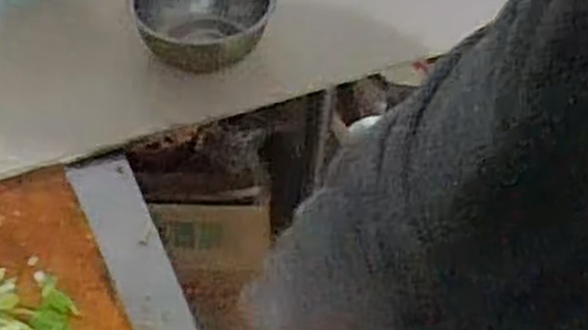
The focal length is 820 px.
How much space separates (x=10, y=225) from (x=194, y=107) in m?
0.449

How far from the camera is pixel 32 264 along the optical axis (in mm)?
747

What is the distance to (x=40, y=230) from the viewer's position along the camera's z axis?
77.7cm

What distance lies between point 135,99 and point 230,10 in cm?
21.8

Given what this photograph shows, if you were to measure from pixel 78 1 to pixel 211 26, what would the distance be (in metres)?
0.183

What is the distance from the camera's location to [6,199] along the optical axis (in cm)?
80.1

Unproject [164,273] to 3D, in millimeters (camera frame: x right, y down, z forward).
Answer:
(-126, 105, 793)

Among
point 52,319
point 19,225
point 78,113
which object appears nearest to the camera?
point 52,319

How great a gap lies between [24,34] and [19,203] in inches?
13.53

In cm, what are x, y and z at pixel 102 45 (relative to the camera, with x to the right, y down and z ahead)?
(-26.2, -16.4, 109.4)

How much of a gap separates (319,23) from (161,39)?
0.277 metres

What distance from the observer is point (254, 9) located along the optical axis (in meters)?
1.031

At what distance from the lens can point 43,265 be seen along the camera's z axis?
74.6 centimetres

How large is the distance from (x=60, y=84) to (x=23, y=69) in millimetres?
55

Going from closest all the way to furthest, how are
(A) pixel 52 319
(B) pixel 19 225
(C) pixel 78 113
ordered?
(A) pixel 52 319, (B) pixel 19 225, (C) pixel 78 113

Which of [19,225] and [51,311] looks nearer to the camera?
[51,311]

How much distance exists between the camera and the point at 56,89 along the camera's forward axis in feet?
3.635

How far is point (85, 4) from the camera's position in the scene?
1.055 meters

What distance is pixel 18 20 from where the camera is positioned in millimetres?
1040

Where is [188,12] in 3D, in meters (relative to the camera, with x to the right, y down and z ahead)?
(-0.133, -0.193, 1.020)

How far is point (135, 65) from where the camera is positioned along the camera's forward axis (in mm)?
1130

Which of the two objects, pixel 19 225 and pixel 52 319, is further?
pixel 19 225
